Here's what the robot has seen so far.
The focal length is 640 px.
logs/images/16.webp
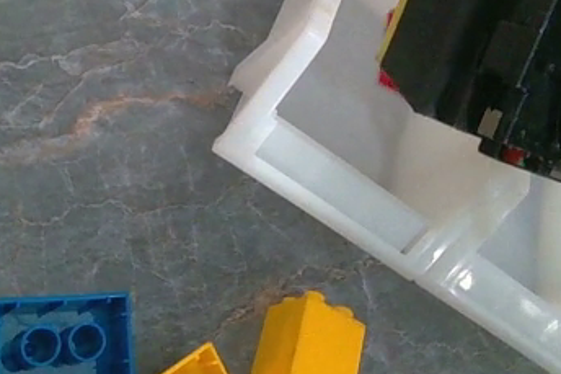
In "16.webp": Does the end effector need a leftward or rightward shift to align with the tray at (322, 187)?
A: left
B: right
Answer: B
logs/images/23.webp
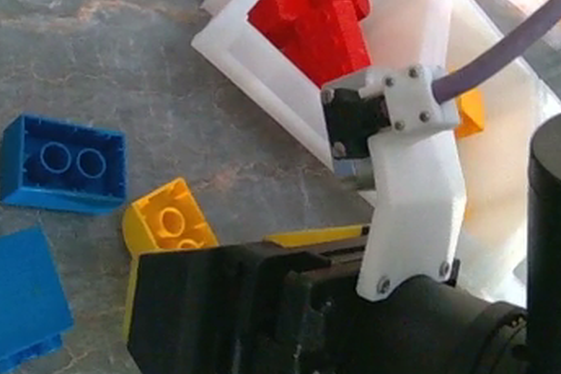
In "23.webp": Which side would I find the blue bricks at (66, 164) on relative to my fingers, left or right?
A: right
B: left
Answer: B
